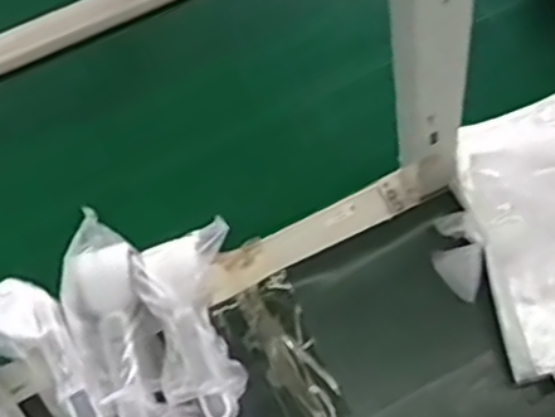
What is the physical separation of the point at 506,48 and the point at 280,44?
0.902 ft

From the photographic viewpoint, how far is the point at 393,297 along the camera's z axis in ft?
2.306

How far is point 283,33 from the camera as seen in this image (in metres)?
0.652

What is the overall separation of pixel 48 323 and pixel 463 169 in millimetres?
386

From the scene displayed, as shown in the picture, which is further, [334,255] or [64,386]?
[334,255]

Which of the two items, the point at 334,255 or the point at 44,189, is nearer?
the point at 334,255

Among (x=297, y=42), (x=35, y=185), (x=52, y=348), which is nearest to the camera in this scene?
(x=297, y=42)

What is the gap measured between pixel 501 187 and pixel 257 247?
24.2 cm

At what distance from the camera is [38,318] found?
0.727 metres

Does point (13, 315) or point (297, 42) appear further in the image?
point (13, 315)

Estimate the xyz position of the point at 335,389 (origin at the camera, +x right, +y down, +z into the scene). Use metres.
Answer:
(0.054, 0.162, 0.709)

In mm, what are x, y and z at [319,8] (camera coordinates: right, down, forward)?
(34, -160, 619)

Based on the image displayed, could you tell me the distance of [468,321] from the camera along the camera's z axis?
0.690 metres

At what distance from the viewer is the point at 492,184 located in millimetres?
671

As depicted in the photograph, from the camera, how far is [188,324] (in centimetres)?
69.7

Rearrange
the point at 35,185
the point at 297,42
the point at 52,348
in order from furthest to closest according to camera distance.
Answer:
1. the point at 35,185
2. the point at 52,348
3. the point at 297,42

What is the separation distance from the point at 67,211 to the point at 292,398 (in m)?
0.515

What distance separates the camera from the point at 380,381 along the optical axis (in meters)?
0.696

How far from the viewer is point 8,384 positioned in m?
0.747

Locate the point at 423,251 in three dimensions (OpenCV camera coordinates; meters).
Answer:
(0.134, 0.039, 0.705)

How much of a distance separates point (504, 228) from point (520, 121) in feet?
0.342

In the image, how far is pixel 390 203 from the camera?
765 millimetres

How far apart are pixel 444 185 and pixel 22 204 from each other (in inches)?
23.72
